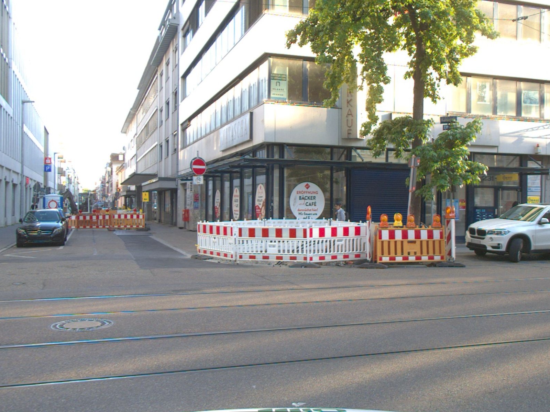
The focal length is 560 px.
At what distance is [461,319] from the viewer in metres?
7.76

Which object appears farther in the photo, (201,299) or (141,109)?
(141,109)

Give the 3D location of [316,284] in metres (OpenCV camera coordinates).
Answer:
(0.83, 1.50, 11.10)

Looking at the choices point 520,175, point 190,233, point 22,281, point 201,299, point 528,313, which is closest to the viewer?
point 528,313

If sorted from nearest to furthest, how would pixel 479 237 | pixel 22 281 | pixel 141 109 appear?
1. pixel 22 281
2. pixel 479 237
3. pixel 141 109

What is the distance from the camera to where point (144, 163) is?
65.0 m

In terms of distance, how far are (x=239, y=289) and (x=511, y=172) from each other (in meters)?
18.1

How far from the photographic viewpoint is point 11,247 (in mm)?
22545

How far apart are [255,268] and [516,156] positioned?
1489cm

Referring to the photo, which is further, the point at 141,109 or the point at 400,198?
the point at 141,109

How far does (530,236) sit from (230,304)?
12.2 metres

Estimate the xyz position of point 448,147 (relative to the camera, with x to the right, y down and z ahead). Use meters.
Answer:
(5.06, -1.63, 16.23)

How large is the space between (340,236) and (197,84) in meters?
18.8

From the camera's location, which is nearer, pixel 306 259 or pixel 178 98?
pixel 306 259

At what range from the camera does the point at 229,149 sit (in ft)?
80.4

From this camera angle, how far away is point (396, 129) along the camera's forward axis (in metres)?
17.1

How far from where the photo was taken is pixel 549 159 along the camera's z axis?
2431cm

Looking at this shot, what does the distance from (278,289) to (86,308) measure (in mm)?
3517

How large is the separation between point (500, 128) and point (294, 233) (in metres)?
12.1

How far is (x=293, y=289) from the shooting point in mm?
10296

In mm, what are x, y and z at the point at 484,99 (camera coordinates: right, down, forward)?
(8662, -4197, 22908)

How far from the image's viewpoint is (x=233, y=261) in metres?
16.3

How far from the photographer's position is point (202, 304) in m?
8.79
